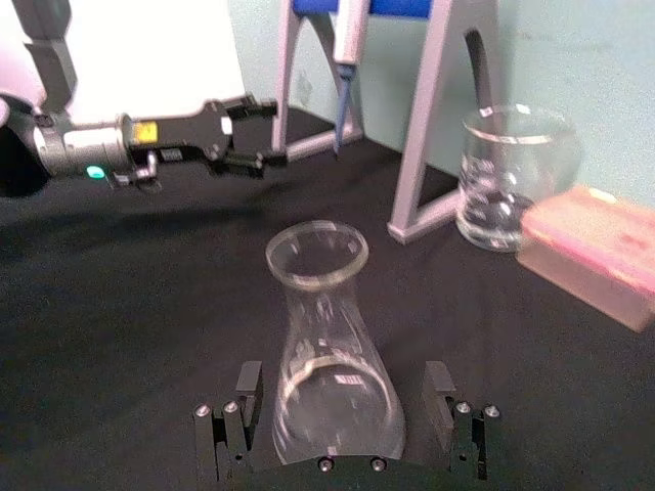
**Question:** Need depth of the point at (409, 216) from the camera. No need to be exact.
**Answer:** 42 cm

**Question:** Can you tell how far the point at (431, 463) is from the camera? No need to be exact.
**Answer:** 24 cm

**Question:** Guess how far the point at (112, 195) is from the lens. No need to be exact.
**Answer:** 59 cm

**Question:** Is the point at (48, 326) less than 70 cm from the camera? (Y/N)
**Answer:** Y

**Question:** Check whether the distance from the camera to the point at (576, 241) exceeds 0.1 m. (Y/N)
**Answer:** Y

